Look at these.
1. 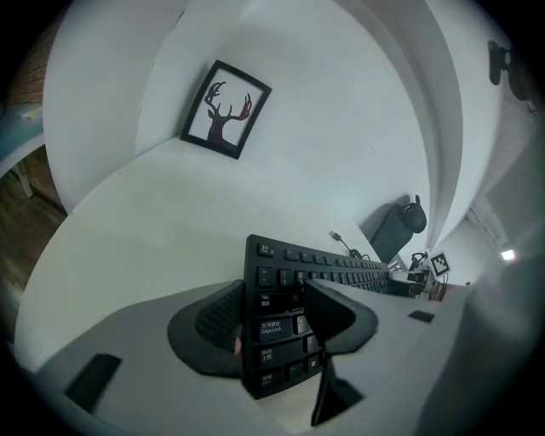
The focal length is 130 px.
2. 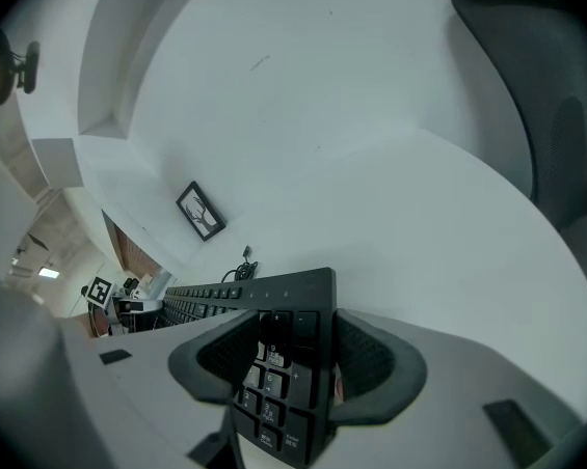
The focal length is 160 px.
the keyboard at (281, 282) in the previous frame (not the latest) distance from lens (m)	0.107
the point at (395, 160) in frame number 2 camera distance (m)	0.207
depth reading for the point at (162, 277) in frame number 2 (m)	0.915
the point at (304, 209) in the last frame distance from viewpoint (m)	0.266
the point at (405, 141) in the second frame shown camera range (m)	0.226
